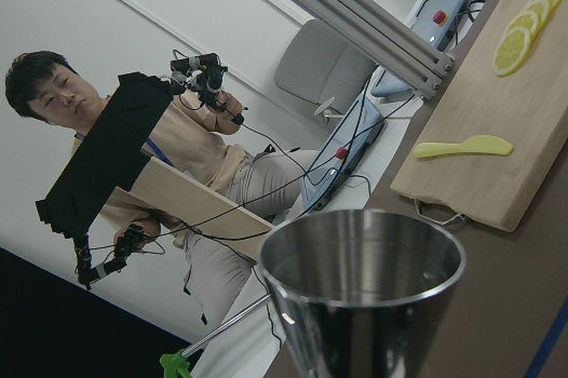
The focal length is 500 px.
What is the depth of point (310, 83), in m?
2.506
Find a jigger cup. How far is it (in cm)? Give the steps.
Pixel: (379, 314)
Opposite edges: (278, 312), (444, 312)
Size in pixels = 444 - 278 = 166 px
Actual size: about 6.2 cm
Depth = focal length * actual size / size in pixels = 500 * 6.2 / 166 = 18.7 cm
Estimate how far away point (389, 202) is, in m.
0.669
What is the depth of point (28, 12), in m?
2.274
